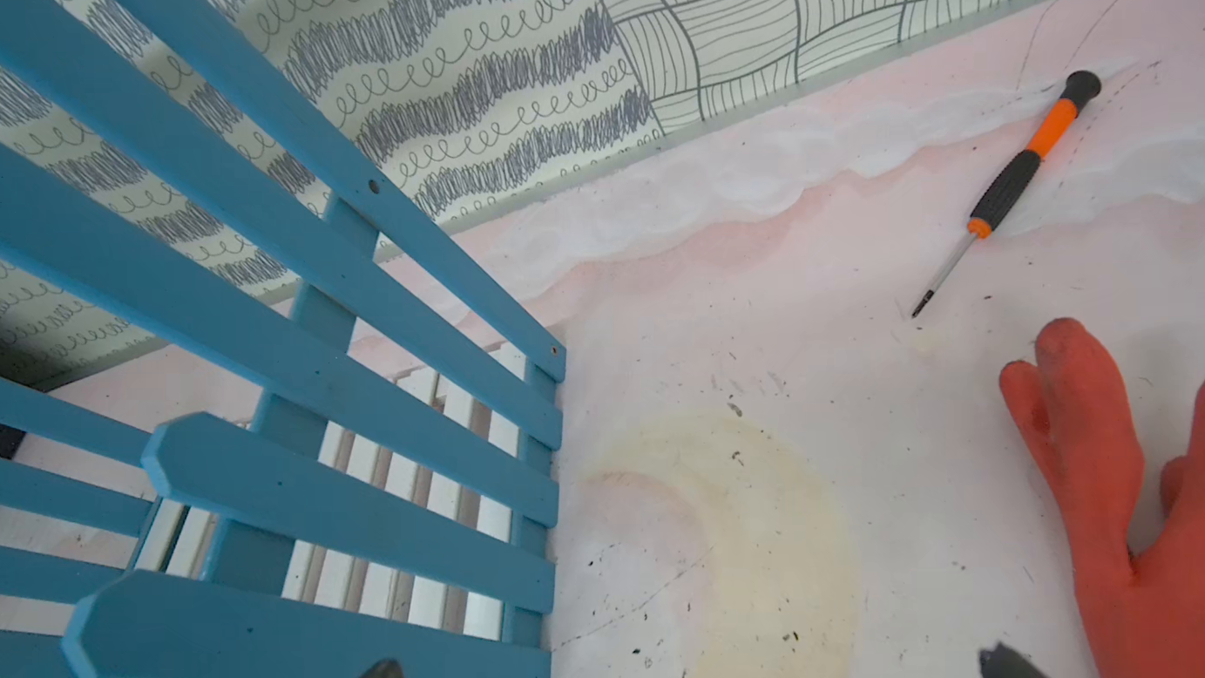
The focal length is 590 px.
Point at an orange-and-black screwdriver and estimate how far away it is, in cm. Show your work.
Position in the image: (1080, 91)
Edges: (911, 312), (1092, 73)
Span in pixels = √((1092 - 911)² + (312 - 73)²) = 300 px
Physical span ≈ 14.0 cm
Distance = focal length · physical span / span in pixels = 590 · 14.0 / 300 = 27.5 cm
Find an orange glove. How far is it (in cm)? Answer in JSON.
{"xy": [1196, 613], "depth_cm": 16.7}
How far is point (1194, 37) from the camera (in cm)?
28.9
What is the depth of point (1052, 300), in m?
0.253
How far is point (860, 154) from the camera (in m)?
0.331
